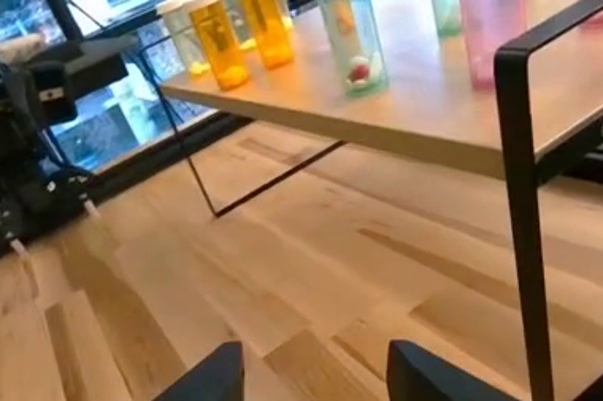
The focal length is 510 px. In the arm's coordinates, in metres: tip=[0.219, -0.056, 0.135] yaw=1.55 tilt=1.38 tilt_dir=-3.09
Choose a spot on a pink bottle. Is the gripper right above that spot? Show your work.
Pink bottle: at (492, 24)
Where the gripper would land: below the image
Offset right in the image ≈ 0.085 m
Offset up in the image ≈ 0.134 m
Image right, in the arm's axes = (cos(yaw), sin(yaw)) = (cos(1.55), sin(1.55)) = (0.021, 1.000)
Image up, in the arm's axes = (-sin(yaw), cos(yaw)) = (-1.000, 0.021)
Move = offset right × image right + offset up × image up = 0.085 × (0.021, 1.000) + 0.134 × (-1.000, 0.021) = (-0.132, 0.088) m
Target = tip + move = (0.219, -0.056) + (-0.132, 0.088) = (0.087, 0.032) m
Distance to move = √((-0.132)² + 0.088²) = 0.159 m
Lined up (within 0.02 m)? 0.159 ≥ 0.02, so no
